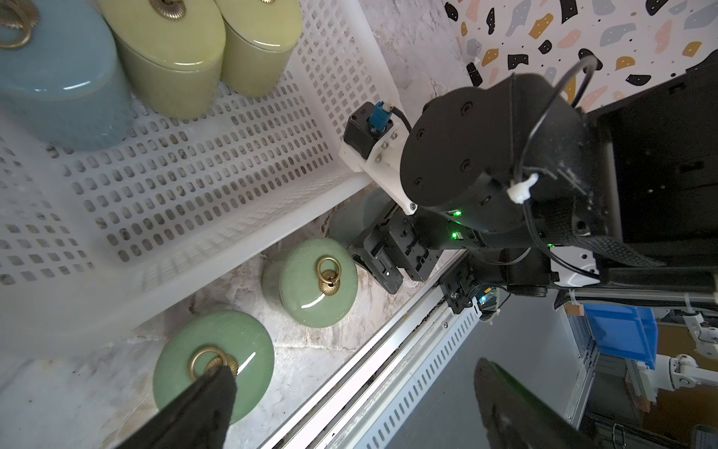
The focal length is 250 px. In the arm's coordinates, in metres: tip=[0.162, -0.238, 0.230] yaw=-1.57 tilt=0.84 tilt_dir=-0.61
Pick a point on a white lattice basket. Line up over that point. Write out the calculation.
White lattice basket: at (128, 223)
Going straight down, the gripper lands at: (267, 326)
Offset right in the picture ≈ -0.109 m
Offset up in the picture ≈ 0.083 m
Picture right, in the arm's axes = (cos(yaw), sin(yaw)) = (cos(-1.57), sin(-1.57)) = (0.001, -1.000)
Picture up, in the arm's axes = (-sin(yaw), cos(yaw)) = (1.000, 0.001)
Move = offset right * picture right + offset up * picture up = -0.109 * (0.001, -1.000) + 0.083 * (1.000, 0.001) = (0.083, 0.109) m
Target = tip + move = (0.162, -0.238) + (0.083, 0.109) = (0.245, -0.129) m
Distance to move = sqrt(0.083^2 + 0.109^2) = 0.137 m
Lined up to begin with (within 0.02 m)? 0.137 >= 0.02, so no
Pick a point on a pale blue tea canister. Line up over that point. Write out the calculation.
Pale blue tea canister: at (63, 85)
Going straight down, the gripper lands at: (267, 326)
Offset right in the picture ≈ -0.130 m
Offset up in the picture ≈ 0.140 m
Picture right, in the arm's axes = (cos(yaw), sin(yaw)) = (cos(-1.57), sin(-1.57)) = (0.001, -1.000)
Picture up, in the arm's axes = (-sin(yaw), cos(yaw)) = (1.000, 0.001)
Move = offset right * picture right + offset up * picture up = -0.130 * (0.001, -1.000) + 0.140 * (1.000, 0.001) = (0.140, 0.130) m
Target = tip + move = (0.162, -0.238) + (0.140, 0.130) = (0.302, -0.108) m
Distance to move = sqrt(0.140^2 + 0.130^2) = 0.191 m
Lined up to begin with (within 0.02 m)? 0.191 >= 0.02, so no
